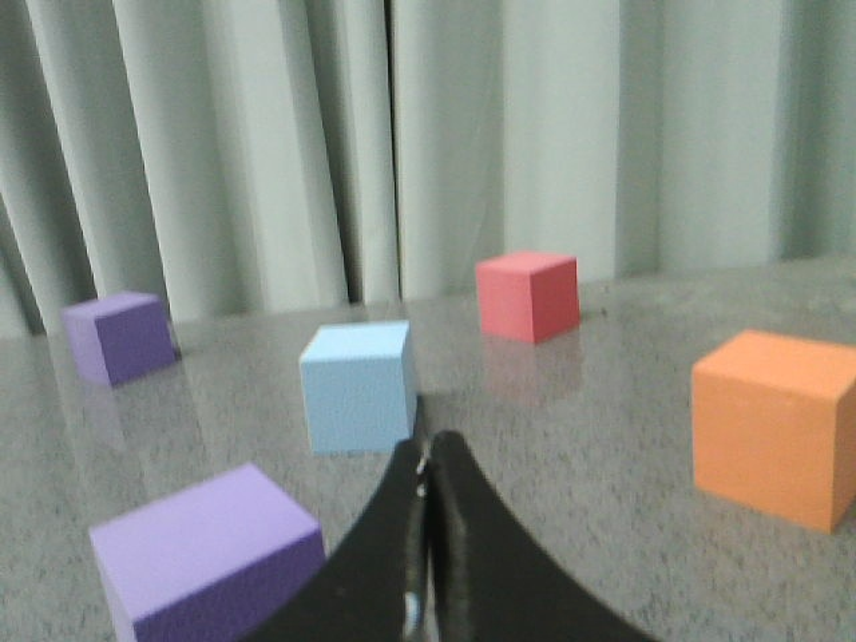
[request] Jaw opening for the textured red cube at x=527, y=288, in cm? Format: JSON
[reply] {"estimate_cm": 8.2}
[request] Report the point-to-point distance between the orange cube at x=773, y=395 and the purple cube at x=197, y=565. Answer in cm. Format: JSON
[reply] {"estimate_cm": 23.4}
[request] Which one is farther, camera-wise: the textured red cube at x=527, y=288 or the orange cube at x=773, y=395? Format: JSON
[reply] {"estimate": "textured red cube"}
